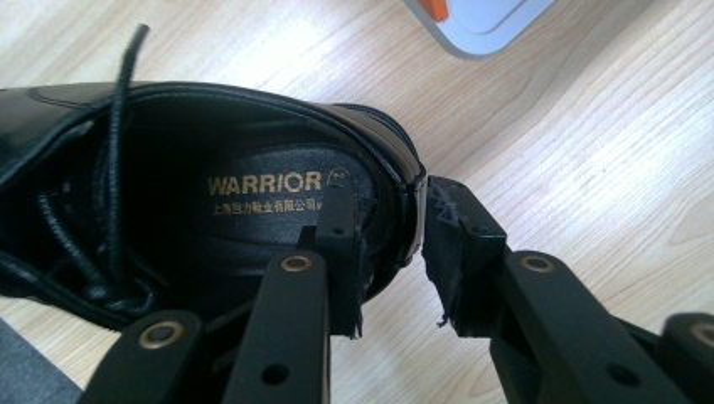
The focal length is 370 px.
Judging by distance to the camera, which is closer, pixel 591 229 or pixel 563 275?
pixel 563 275

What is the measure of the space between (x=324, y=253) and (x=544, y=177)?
16.6 cm

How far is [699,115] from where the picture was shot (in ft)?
0.648

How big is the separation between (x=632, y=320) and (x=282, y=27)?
0.261 meters

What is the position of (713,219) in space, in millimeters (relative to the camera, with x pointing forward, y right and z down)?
(208, 206, 11)

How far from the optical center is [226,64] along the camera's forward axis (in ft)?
0.602

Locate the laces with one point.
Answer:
(113,201)

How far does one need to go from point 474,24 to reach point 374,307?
6.20 inches

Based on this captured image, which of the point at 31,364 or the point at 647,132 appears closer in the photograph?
the point at 647,132

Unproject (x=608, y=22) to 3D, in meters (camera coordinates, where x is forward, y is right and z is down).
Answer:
(0.187, 0.131, -0.093)

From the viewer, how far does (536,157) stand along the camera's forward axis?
0.198 metres

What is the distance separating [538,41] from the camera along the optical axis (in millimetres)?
187

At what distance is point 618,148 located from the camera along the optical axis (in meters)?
0.199

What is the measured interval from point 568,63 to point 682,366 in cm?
17.8

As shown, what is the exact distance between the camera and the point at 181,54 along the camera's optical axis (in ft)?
0.597

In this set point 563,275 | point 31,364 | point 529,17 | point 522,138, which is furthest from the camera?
point 31,364

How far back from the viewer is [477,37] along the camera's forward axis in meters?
0.176

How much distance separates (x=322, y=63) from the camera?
185 millimetres
